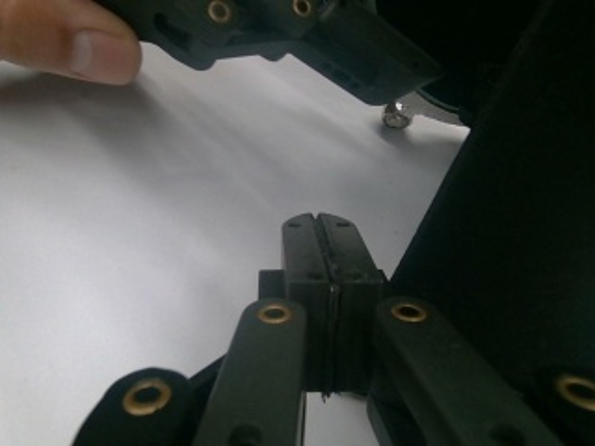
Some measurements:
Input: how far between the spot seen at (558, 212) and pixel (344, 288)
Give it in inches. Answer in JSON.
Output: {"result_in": 2.1}
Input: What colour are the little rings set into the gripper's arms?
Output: The little rings are a brassy gold colour.
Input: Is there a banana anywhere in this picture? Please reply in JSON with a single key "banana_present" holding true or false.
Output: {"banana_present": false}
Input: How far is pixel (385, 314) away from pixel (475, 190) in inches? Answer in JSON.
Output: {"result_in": 1.3}
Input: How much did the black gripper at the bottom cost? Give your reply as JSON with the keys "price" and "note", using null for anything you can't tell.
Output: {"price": null, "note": "The price can't be told from the photo."}
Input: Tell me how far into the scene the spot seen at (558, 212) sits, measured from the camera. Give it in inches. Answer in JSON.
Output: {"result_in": 3.6}
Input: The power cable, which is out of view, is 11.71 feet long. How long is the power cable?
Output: The power cable is 11.71 feet long.
